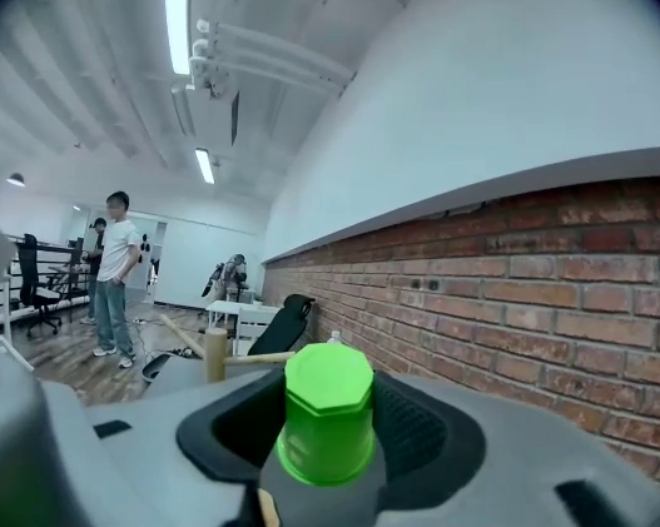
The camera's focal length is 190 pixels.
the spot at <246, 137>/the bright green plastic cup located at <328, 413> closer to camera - The bright green plastic cup located at <328, 413>.
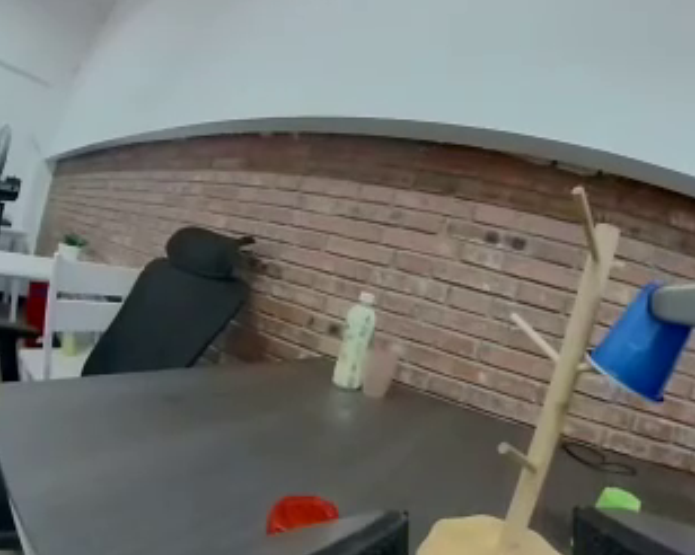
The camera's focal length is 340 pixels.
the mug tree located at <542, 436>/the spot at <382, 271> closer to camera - The mug tree located at <542, 436>.
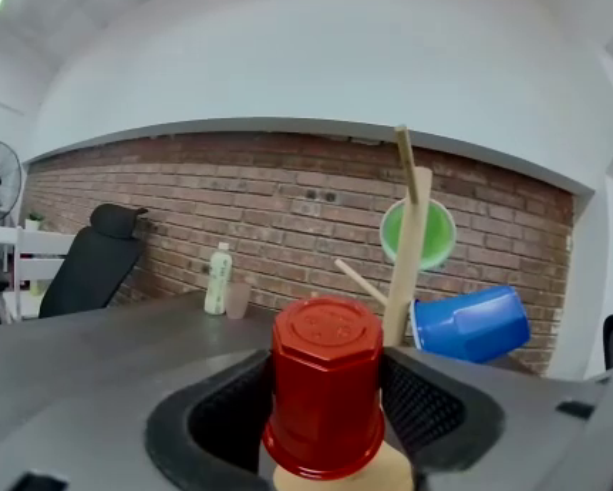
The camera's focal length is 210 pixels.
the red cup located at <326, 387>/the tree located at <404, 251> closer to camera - The red cup.
